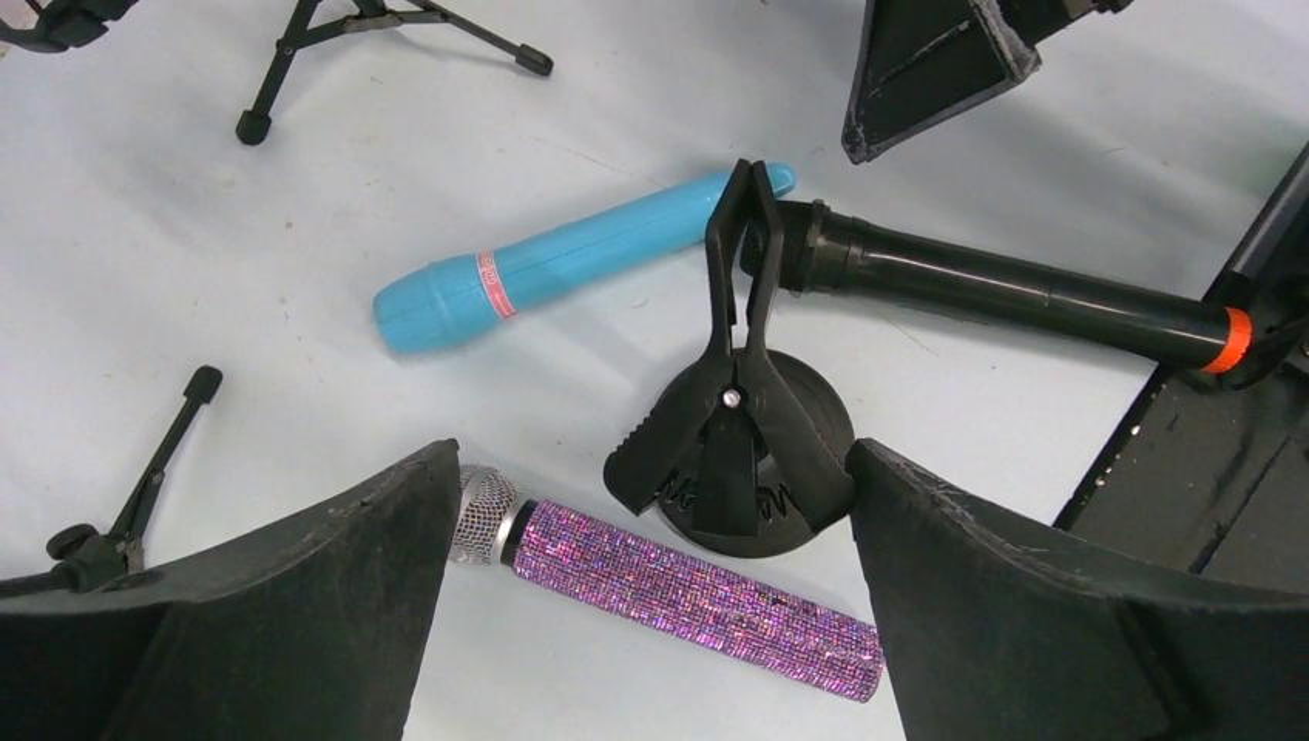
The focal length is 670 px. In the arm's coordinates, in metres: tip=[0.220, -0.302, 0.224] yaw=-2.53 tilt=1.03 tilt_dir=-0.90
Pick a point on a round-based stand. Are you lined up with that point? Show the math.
Round-based stand: pixel (740, 405)
Going straight down, the gripper lands at: (652, 456)
Gap right in the image ~ 0.020 m
Gap up in the image ~ 0.011 m
Image right, in the arm's axes = (cos(yaw), sin(yaw)) = (cos(-2.53), sin(-2.53)) = (-0.819, -0.574)
Image up, in the arm's axes = (-sin(yaw), cos(yaw)) = (0.574, -0.819)
Move = gap right * image right + gap up * image up = 0.020 * (-0.819, -0.574) + 0.011 * (0.574, -0.819) = (-0.010, -0.020) m
Target = tip + move = (0.220, -0.302) + (-0.010, -0.020) = (0.210, -0.322) m
Distance to move = sqrt((-0.010)**2 + (-0.020)**2) = 0.022 m
Lined up (within 0.02 m)? 0.022 >= 0.02, so no
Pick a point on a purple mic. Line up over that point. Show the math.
Purple mic: pixel (695, 593)
Going straight down, the gripper lands at: (652, 456)
Gap right in the image ~ -0.002 m
Gap up in the image ~ -0.060 m
Image right, in the arm's axes = (cos(yaw), sin(yaw)) = (cos(-2.53), sin(-2.53)) = (-0.819, -0.574)
Image up, in the arm's axes = (-sin(yaw), cos(yaw)) = (0.574, -0.819)
Move = gap right * image right + gap up * image up = -0.002 * (-0.819, -0.574) + (-0.060) * (0.574, -0.819) = (-0.033, 0.050) m
Target = tip + move = (0.220, -0.302) + (-0.033, 0.050) = (0.187, -0.252) m
Distance to move = sqrt((-0.033)**2 + 0.050**2) = 0.060 m
Lined up to begin with (within 0.02 m)? 0.060 >= 0.02, so no
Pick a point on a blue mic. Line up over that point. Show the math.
Blue mic: pixel (573, 263)
Going straight down, the gripper lands at: (652, 456)
Gap right in the image ~ -0.062 m
Gap up in the image ~ 0.106 m
Image right, in the arm's axes = (cos(yaw), sin(yaw)) = (cos(-2.53), sin(-2.53)) = (-0.819, -0.574)
Image up, in the arm's axes = (-sin(yaw), cos(yaw)) = (0.574, -0.819)
Move = gap right * image right + gap up * image up = -0.062 * (-0.819, -0.574) + 0.106 * (0.574, -0.819) = (0.112, -0.051) m
Target = tip + move = (0.220, -0.302) + (0.112, -0.051) = (0.332, -0.353) m
Distance to move = sqrt(0.112**2 + (-0.051)**2) = 0.123 m
Lined up to begin with (within 0.02 m)? 0.123 >= 0.02, so no
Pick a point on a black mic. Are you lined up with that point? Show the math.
Black mic: pixel (1005, 284)
Going straight down, the gripper lands at: (652, 456)
Gap right in the image ~ 0.152 m
Gap up in the image ~ 0.086 m
Image right, in the arm's axes = (cos(yaw), sin(yaw)) = (cos(-2.53), sin(-2.53)) = (-0.819, -0.574)
Image up, in the arm's axes = (-sin(yaw), cos(yaw)) = (0.574, -0.819)
Move = gap right * image right + gap up * image up = 0.152 * (-0.819, -0.574) + 0.086 * (0.574, -0.819) = (-0.075, -0.158) m
Target = tip + move = (0.220, -0.302) + (-0.075, -0.158) = (0.145, -0.460) m
Distance to move = sqrt((-0.075)**2 + (-0.158)**2) = 0.175 m
Lined up (within 0.02 m)? 0.175 >= 0.02, so no
